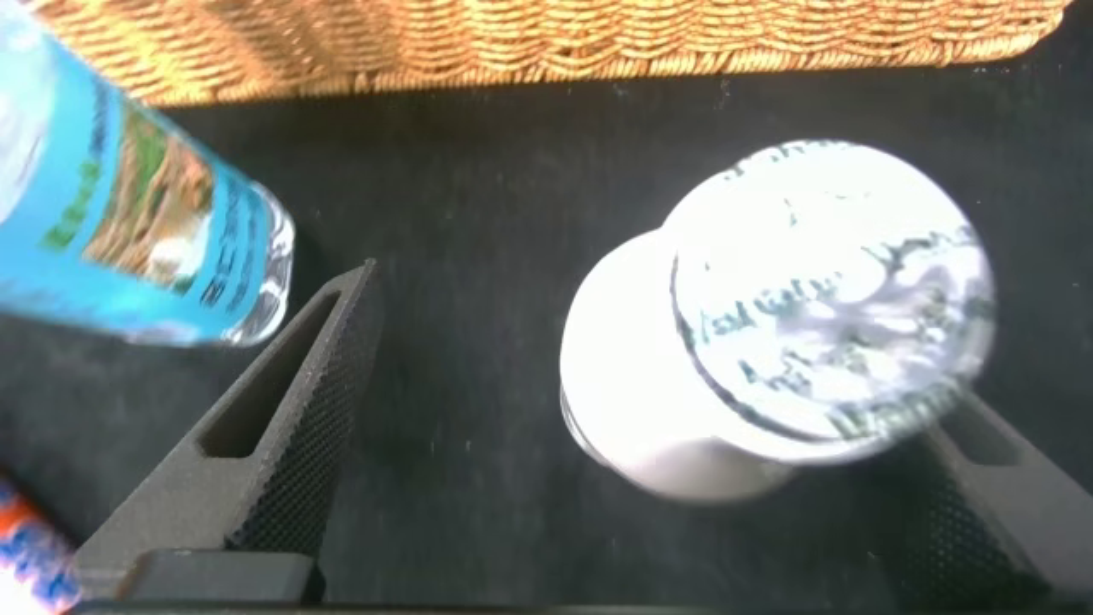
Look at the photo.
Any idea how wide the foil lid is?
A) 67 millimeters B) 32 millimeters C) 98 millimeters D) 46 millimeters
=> B)
